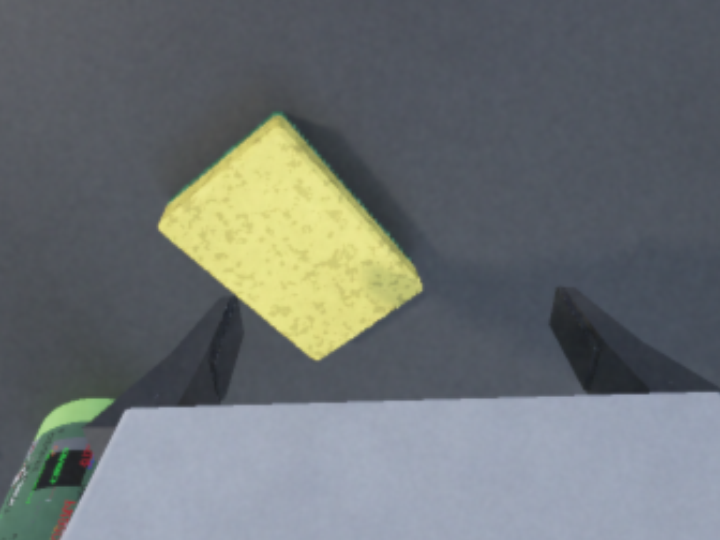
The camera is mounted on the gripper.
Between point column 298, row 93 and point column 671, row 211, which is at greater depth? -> point column 671, row 211
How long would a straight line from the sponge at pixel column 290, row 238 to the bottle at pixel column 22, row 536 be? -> about 16.2 cm
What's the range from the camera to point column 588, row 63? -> about 20.9 cm
